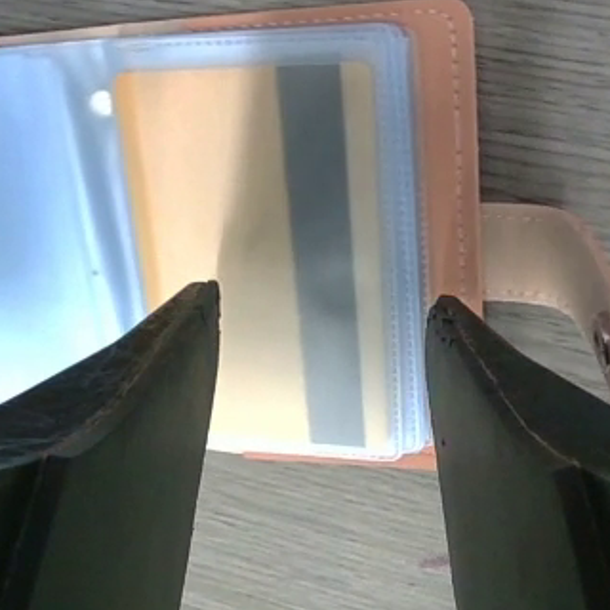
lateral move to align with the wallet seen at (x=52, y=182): Left 6 centimetres.
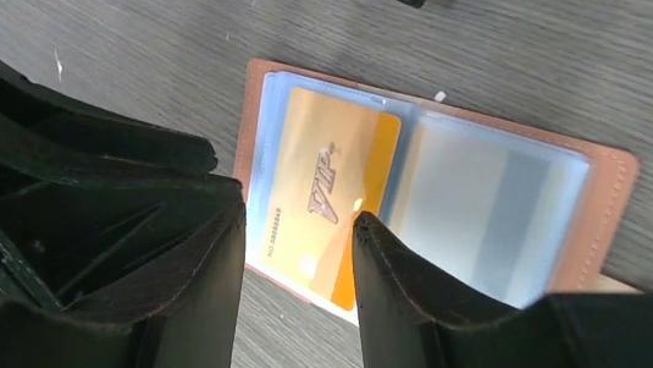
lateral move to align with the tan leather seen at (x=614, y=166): Right 10 centimetres.
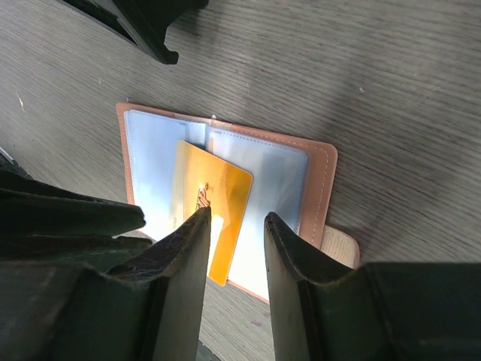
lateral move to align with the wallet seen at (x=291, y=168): Right 3 centimetres.
